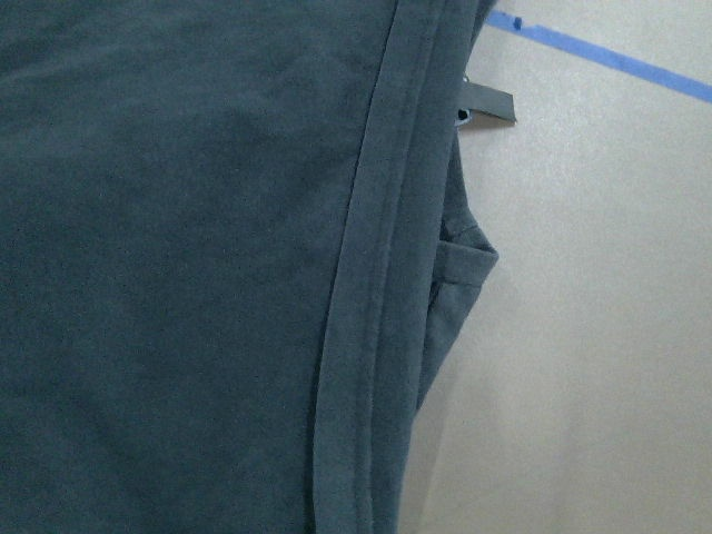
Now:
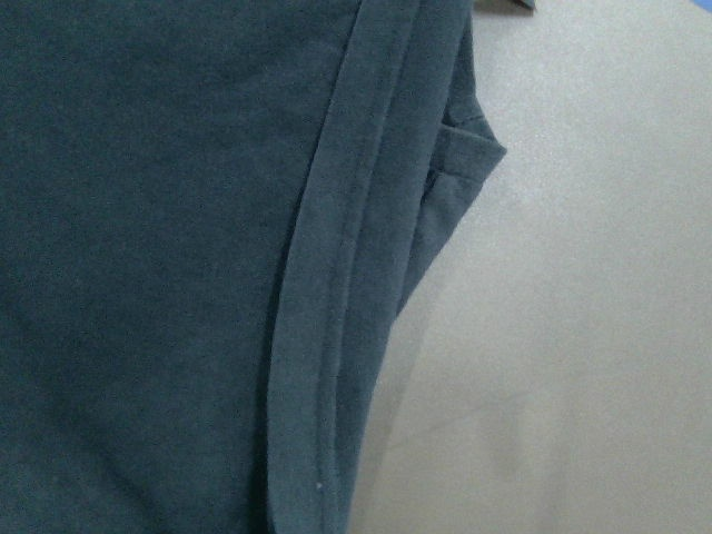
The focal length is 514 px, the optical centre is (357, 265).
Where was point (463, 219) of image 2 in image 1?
[468, 317]
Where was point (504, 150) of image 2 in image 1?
[497, 256]
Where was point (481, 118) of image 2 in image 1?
[475, 228]
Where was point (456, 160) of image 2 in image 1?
[455, 270]
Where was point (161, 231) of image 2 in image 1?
[217, 362]
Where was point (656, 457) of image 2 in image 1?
[671, 517]
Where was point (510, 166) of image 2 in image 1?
[507, 263]
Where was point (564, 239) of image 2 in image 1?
[562, 323]
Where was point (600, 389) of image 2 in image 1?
[609, 458]
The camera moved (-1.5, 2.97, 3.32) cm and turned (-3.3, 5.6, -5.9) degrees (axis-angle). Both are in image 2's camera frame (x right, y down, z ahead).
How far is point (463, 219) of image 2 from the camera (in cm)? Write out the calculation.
In image 1: (468, 317)
Lens distortion: small
Corrected for the turn = (468, 317) rotated by (3.3, -5.6, 5.9) degrees = (412, 295)
Shift in y = 295 - 219 = 76 px
Pixels from centre = 295 - 265 = 30 px
Depth = (focal length * move down - pixels from centre * move ahead) / shift = (514 * 2.97 - 30 * 3.32) / 76 = (1526.58 - 99.6) / 76 = 1426.98 / 76 = 18.8 cm
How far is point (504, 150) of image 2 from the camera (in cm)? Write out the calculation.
In image 1: (497, 256)
Lens distortion: small
Corrected for the turn = (497, 256) rotated by (3.3, -5.6, 5.9) degrees = (446, 238)
Shift in y = 238 - 150 = 88 px
Pixels from centre = 238 - 265 = -27 px
Depth = (focal length * move down - pixels from centre * move ahead) / shift = (514 * 2.97 - (-27) * 3.32) / 88 = (1526.58 - (-89.64)) / 88 = 1616.22 / 88 = 18.4 cm
